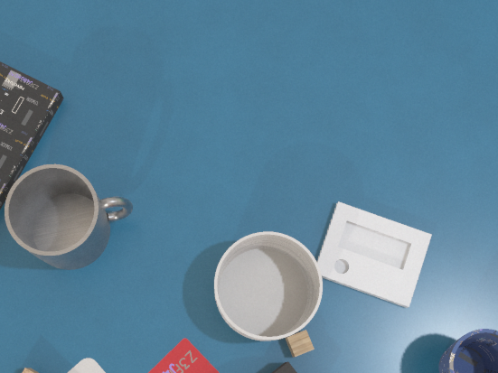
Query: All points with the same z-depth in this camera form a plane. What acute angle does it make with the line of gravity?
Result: Approximately 76°
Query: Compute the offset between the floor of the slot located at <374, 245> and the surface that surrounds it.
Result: Approximately 0.007 m
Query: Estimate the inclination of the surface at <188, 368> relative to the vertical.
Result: Approximately 90°
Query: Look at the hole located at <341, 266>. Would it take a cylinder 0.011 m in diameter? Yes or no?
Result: Yes
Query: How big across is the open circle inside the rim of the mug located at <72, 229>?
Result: Approximately 0.081 m
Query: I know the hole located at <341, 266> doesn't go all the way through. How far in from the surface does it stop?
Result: Approximately 0.008 m
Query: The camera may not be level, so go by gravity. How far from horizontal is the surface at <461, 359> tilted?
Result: Approximately 0°
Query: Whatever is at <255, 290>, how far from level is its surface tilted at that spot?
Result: Approximately 0°
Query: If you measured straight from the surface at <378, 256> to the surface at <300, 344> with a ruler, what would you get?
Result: Approximately 0.130 m
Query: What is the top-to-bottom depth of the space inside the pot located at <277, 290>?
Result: Approximately 0.071 m
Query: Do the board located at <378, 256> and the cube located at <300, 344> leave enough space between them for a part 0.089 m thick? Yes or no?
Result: No
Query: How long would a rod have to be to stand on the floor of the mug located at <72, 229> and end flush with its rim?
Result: Approximately 0.102 m
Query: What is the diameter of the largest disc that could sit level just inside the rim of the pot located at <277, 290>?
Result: Approximately 0.100 m
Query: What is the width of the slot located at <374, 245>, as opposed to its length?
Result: Approximately 0.030 m
